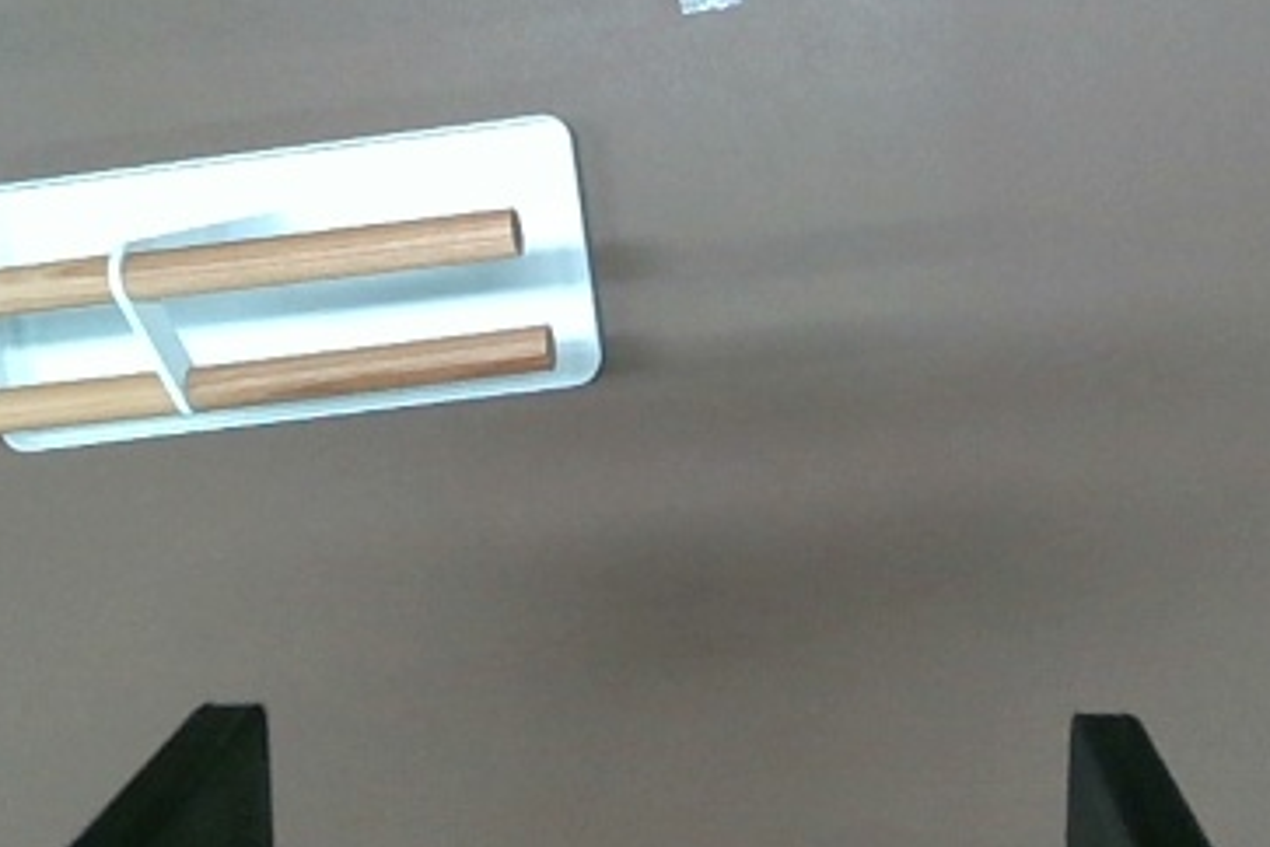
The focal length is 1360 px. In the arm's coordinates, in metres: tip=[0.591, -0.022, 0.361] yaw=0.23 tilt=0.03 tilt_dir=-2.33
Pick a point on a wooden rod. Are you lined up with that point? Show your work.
Wooden rod: pixel (488, 236)
Where the gripper would land: (760, 283)
Error right in the picture ≈ -0.076 m
Error up in the picture ≈ 0.035 m
Picture right, in the arm's axes = (cos(yaw), sin(yaw)) = (cos(0.23), sin(0.23)) = (0.974, 0.228)
Picture up, in the arm's axes = (-sin(yaw), cos(yaw)) = (-0.228, 0.974)
Move = error right × picture right + error up × picture up = -0.076 × (0.974, 0.228) + 0.035 × (-0.228, 0.974) = (-0.082, 0.017) m
Target = tip + move = (0.591, -0.022) + (-0.082, 0.017) = (0.509, -0.005) m
Distance to move = √((-0.082)² + 0.017²) = 0.084 m
Lined up (within 0.02 m)? 0.084 ≥ 0.02, so no
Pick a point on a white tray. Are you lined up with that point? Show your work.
White tray: pixel (488, 166)
Where the gripper would land: (760, 283)
Error right in the picture ≈ -0.105 m
Error up in the picture ≈ 0.048 m
Picture right, in the arm's axes = (cos(yaw), sin(yaw)) = (cos(0.23), sin(0.23)) = (0.974, 0.228)
Picture up, in the arm's axes = (-sin(yaw), cos(yaw)) = (-0.228, 0.974)
Move = error right × picture right + error up × picture up = -0.105 × (0.974, 0.228) + 0.048 × (-0.228, 0.974) = (-0.113, 0.023) m
Target = tip + move = (0.591, -0.022) + (-0.113, 0.023) = (0.478, 0.001) m
Distance to move = √((-0.113)² + 0.023²) = 0.115 m
Lined up (within 0.02 m)? 0.115 ≥ 0.02, so no
